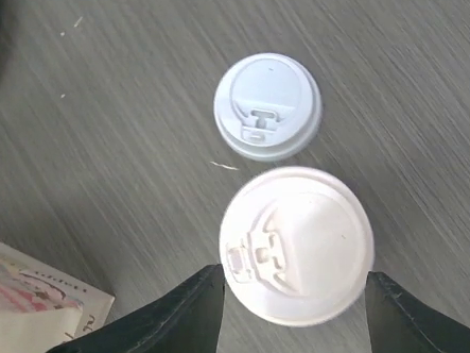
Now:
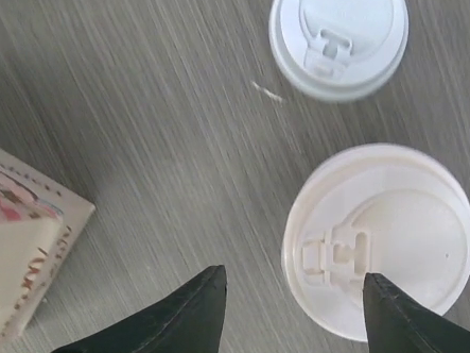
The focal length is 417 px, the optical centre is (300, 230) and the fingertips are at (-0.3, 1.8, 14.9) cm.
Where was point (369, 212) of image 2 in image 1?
[273, 216]
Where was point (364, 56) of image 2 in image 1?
[287, 120]
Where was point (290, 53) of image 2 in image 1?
[230, 132]
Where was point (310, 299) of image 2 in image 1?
[245, 295]
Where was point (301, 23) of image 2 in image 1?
[234, 110]
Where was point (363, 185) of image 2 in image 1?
[263, 198]
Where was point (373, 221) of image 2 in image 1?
[278, 223]
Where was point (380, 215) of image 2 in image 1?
[281, 217]
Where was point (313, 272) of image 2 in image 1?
[240, 272]
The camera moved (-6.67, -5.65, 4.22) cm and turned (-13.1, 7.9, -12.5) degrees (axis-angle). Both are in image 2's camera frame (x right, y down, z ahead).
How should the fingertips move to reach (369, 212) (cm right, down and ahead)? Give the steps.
Same point in image 1: (273, 216)
Lens distortion: small
With the camera's turn undone = (273, 216) rotated by (13.1, -7.9, 12.5) degrees = (227, 105)
Parallax in x = 227 − 369 = -142 px
Pixels from centre = 227 − 300 = -73 px
Depth = (focal length × move right − pixels from centre × move ahead) ÷ parallax = (417 × (-6.67) − (-73) × 4.22) ÷ (-142) = (-2781.39 − (-308.06)) ÷ (-142) = -2473.33 ÷ (-142) = 17.4 cm
Right of the camera = (x − centre x) × depth ÷ focal length = (369 − 300) × 17.4 ÷ 417 = 2.9 cm
Down from the camera = (y − centre y) × depth ÷ focal length = (212 − 230) × 17.4 ÷ 417 = -0.8 cm
Offset = (right, down, depth) − fingertips = (2.9, -0.8, 17.4) − (-0.3, 1.8, 14.9) = (3.2, -2.6, 2.5) cm
If I closed now, would that point be between the fingertips? no
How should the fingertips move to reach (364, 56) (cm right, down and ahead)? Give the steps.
Same point in image 1: (287, 120)
Lens distortion: small
With the camera's turn undone = (287, 120) rotated by (13.1, -7.9, 12.5) degrees = (263, 1)
Parallax in x = 263 − 364 = -101 px
Pixels from centre = 263 − 300 = -37 px
Depth = (focal length × move right − pixels from centre × move ahead) ÷ parallax = (417 × (-6.67) − (-37) × 4.22) ÷ (-101) = (-2781.39 − (-156.14)) ÷ (-101) = -2625.25 ÷ (-101) = 26.0 cm
Right of the camera = (x − centre x) × depth ÷ focal length = (364 − 300) × 26.0 ÷ 417 = 4.0 cm
Down from the camera = (y − centre y) × depth ÷ focal length = (56 − 230) × 26.0 ÷ 417 = -10.8 cm
Offset = (right, down, depth) − fingertips = (4.0, -10.8, 26.0) − (-0.3, 1.8, 14.9) = (4.3, -12.6, 11.1) cm
If I closed now, would that point be between the fingertips? no
